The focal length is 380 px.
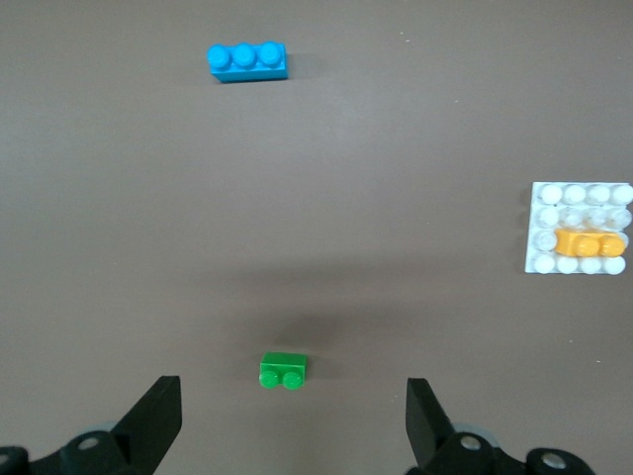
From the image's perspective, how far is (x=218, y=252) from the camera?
55.3 cm

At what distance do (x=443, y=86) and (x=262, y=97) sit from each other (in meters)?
0.242

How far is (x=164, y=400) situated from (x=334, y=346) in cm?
45.4

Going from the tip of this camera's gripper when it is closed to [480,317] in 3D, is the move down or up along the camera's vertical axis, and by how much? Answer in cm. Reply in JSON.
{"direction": "down", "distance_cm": 4.8}

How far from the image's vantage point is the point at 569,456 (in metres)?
0.100

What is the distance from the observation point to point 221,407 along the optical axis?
0.593m

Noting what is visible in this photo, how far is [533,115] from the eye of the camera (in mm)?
509

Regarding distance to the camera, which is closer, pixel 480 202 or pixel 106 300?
pixel 480 202

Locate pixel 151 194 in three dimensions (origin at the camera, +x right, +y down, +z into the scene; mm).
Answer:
(-238, -67, 542)

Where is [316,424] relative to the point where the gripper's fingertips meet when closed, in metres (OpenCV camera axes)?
(0.005, 0.221, 0.429)

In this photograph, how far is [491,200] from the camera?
20.85 inches

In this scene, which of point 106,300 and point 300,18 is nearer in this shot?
point 300,18

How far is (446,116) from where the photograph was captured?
0.512 meters

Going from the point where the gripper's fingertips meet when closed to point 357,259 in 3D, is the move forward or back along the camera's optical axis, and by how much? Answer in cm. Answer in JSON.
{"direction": "forward", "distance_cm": 38.4}

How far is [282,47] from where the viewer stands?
0.468 metres

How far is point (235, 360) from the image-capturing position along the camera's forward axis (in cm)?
57.9

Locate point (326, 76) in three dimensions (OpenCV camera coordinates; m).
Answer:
(0.010, -0.220, 0.509)

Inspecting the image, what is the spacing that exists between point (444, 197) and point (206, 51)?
378 millimetres

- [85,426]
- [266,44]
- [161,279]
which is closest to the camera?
[266,44]

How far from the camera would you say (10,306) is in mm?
575

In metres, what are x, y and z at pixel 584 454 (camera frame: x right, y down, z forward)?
(0.409, 0.329, 0.589)

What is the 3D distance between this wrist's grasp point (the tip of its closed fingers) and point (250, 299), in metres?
0.409

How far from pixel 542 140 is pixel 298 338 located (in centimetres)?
44.0

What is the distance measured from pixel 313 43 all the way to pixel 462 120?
8.81 inches

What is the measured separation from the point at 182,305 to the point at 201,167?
0.204m

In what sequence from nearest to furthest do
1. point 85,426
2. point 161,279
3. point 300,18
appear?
point 300,18 < point 161,279 < point 85,426
